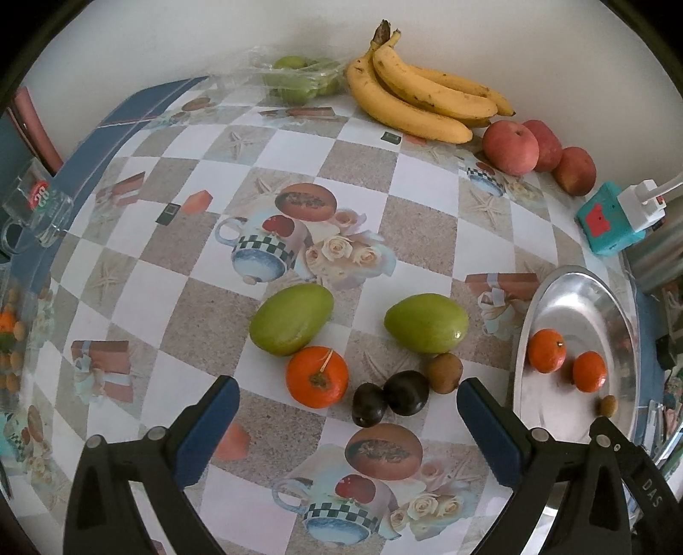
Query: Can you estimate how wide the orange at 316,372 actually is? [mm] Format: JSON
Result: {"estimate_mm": 34}
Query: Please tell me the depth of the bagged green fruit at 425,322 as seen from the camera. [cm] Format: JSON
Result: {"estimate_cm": 14.7}
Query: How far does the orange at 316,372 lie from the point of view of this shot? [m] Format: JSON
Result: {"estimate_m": 0.133}
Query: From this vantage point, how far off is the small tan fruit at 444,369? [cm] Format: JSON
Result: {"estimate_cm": 14.8}
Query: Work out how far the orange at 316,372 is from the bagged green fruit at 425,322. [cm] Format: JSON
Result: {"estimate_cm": 6.8}
